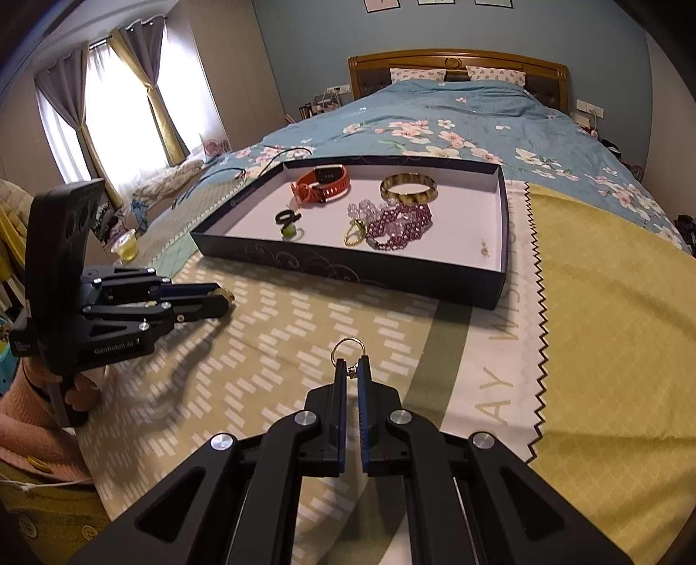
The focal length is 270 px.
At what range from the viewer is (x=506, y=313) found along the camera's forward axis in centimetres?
14.9

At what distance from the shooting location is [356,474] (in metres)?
0.107

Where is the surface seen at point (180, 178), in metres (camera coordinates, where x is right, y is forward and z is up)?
(-1.401, 1.720, 1.014)

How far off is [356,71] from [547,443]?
2.607 metres

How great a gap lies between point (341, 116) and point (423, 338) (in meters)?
1.314

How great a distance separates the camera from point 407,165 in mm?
283

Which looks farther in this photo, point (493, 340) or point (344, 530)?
point (493, 340)

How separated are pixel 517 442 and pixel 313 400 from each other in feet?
0.327

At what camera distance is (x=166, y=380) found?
0.535 feet

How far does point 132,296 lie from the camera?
166 mm

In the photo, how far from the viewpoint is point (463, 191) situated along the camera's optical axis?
0.258 metres

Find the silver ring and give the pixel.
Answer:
(347,350)

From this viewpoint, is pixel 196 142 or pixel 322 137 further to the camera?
pixel 196 142

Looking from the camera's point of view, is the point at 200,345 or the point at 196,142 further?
the point at 196,142

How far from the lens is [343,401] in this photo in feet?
0.298

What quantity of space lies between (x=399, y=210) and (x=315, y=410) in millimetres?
188

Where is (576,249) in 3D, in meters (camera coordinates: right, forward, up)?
(0.200, 0.169, 0.046)

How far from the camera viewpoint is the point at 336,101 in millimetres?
2028
